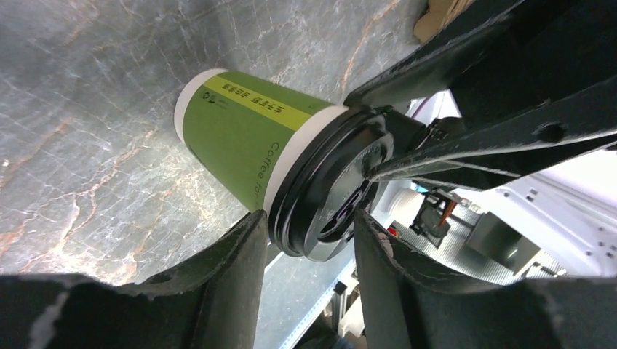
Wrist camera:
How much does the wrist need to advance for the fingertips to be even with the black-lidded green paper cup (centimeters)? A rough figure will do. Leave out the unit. 3
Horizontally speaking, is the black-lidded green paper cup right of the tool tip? No
